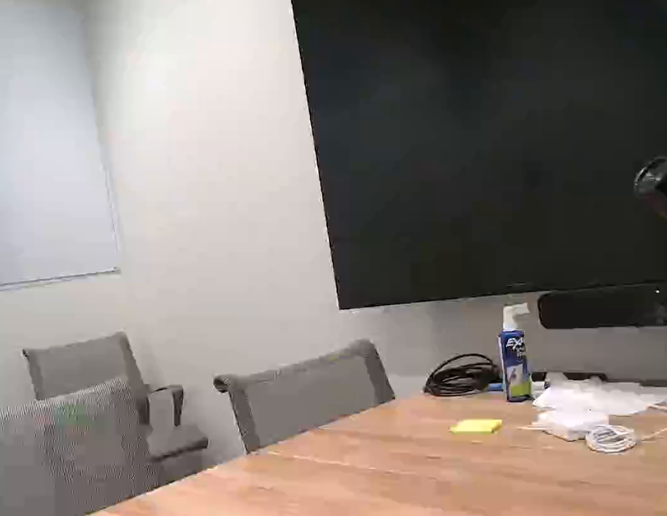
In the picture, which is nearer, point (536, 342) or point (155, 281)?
point (536, 342)

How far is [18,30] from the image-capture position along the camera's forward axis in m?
2.585

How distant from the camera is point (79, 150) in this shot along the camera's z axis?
2.693 meters

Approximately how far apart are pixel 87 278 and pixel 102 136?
0.638 meters

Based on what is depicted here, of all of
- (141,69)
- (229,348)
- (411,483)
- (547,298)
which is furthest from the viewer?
(141,69)

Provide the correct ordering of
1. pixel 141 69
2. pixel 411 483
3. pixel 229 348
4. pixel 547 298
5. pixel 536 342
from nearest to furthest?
pixel 411 483 → pixel 547 298 → pixel 536 342 → pixel 229 348 → pixel 141 69

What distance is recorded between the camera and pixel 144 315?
2649 millimetres

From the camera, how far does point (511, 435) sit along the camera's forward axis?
3.161 ft

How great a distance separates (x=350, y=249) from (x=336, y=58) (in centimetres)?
46.1

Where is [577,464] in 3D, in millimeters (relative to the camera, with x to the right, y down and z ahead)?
(329, 266, 789)

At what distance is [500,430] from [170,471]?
182.5 centimetres

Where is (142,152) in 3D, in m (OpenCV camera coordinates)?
(-0.757, -0.442, 2.522)

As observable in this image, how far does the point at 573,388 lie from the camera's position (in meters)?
1.169

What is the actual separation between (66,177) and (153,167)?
0.462m

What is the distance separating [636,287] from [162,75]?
186.3 centimetres

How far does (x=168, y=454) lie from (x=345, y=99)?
142.4cm

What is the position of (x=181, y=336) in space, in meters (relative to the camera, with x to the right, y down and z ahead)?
(-0.601, 0.293, 2.443)

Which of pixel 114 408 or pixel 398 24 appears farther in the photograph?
pixel 398 24

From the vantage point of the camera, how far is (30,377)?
2372mm

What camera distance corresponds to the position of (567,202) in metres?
1.189

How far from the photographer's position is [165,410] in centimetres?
248.9

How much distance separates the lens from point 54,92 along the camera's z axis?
8.725ft

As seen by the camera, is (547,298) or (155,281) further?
(155,281)
